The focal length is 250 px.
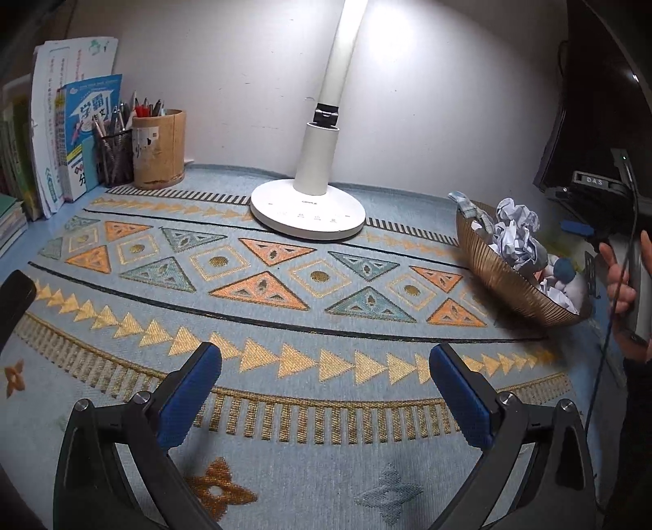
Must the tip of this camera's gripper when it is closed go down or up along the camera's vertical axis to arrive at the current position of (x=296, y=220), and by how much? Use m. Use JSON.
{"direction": "up", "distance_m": 0.094}

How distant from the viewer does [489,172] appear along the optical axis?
15.04 inches

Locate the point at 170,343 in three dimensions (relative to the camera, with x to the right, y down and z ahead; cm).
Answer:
(-11.0, 5.1, 15.1)

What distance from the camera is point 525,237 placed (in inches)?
7.69

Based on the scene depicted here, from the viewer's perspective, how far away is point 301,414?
0.451 ft

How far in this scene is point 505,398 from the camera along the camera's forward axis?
0.202 feet

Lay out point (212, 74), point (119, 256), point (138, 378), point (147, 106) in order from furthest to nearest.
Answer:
point (212, 74), point (147, 106), point (119, 256), point (138, 378)

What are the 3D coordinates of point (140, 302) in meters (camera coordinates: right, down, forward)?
(-0.153, 0.025, 0.168)

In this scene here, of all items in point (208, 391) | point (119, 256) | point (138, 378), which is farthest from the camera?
point (119, 256)

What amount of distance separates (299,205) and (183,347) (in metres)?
0.225

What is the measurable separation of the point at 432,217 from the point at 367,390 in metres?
0.363

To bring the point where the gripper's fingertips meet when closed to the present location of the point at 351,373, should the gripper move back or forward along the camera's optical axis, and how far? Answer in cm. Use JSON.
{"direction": "forward", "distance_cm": 3.7}

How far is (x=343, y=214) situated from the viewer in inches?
12.60

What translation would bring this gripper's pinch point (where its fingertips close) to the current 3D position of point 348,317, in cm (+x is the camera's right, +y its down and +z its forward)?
(2.2, 0.3, 7.9)

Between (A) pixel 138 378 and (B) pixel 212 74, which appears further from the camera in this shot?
(B) pixel 212 74

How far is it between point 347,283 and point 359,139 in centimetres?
26.1

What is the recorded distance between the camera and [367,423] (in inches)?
5.51

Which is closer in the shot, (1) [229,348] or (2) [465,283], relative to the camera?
(1) [229,348]

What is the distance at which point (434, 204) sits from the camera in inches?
16.85

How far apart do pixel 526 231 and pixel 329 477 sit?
10.87 inches

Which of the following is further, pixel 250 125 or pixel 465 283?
pixel 250 125

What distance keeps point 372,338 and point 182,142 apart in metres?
0.391

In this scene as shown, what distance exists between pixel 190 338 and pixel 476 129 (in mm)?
511

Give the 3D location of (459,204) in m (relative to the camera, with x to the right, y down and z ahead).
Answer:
(0.171, -0.085, 0.275)

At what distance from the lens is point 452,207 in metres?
0.430

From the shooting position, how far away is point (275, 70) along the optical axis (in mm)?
290

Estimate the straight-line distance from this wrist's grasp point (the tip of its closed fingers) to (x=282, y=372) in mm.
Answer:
51
